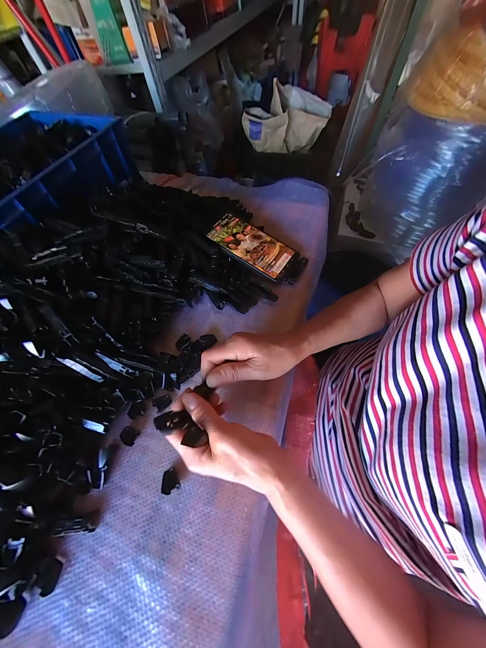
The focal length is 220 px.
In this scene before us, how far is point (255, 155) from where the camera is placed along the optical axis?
1.008 metres

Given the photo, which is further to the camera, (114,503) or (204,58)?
(204,58)

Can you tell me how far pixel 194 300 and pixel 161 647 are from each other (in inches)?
14.62

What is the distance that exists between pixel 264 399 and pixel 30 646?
309 mm

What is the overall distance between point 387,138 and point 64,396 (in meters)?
1.015

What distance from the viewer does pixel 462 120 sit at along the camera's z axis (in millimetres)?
483

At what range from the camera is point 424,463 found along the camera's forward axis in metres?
0.169

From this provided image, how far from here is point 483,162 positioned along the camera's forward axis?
0.524m

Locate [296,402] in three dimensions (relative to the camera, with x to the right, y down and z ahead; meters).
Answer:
(0.094, 0.138, 0.393)

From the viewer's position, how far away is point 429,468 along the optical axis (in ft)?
0.542

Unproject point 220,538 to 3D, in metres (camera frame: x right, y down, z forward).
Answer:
(-0.023, 0.218, 0.228)

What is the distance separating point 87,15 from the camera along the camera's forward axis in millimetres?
660

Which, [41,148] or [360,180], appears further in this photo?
[360,180]

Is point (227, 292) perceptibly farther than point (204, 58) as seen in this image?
No

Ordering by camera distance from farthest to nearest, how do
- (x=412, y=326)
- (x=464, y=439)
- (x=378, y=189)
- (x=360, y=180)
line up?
(x=360, y=180), (x=378, y=189), (x=412, y=326), (x=464, y=439)

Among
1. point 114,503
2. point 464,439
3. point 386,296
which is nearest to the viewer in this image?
point 464,439

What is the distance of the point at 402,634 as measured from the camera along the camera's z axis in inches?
6.82

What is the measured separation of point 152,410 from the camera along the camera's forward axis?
298 mm

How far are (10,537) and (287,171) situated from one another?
1.364m

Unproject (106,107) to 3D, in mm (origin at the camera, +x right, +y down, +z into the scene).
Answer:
(-410, -648, 671)

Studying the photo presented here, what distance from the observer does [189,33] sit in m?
0.764

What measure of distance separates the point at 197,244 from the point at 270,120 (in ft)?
2.732

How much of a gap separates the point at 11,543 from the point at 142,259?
33.2cm
